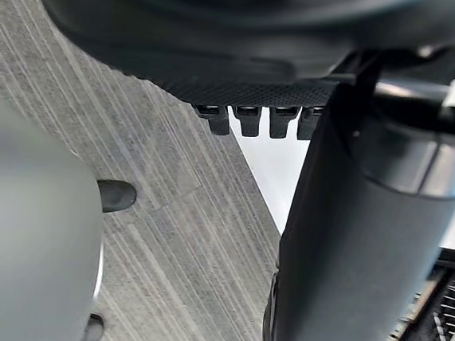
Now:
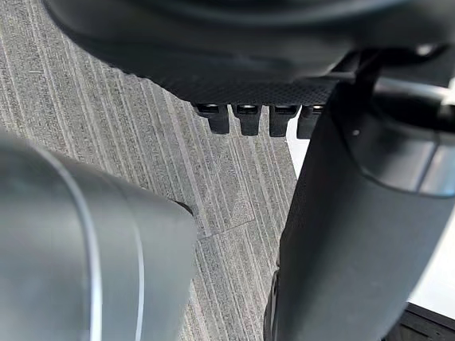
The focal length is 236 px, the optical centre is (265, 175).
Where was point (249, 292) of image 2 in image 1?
[209, 251]
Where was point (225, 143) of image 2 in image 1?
[156, 115]
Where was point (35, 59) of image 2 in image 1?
out of view
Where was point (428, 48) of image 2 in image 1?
on the gripper
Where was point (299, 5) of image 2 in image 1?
on the gripper
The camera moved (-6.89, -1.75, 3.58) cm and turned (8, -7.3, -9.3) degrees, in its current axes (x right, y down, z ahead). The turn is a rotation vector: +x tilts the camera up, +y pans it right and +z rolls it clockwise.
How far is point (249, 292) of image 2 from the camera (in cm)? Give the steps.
In image 1: (209, 251)
Lens distortion: small
Corrected for the turn = (209, 251) rotated by (-8, 7.3, 9.3) degrees = (223, 279)
Disparity in x = 223 - 249 = -26 px
Pixels from centre = 223 - 265 = -42 px
Depth = (focal length * move right - pixels from centre * move ahead) / disparity = (236 * (-6.89) - (-42) * 3.58) / (-26) = (-1626.04 - (-150.36)) / (-26) = -1475.68 / (-26) = 56.8 cm
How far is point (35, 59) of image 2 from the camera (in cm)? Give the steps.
In image 1: out of view, so can't triangulate
Depth ~ 44.0 cm
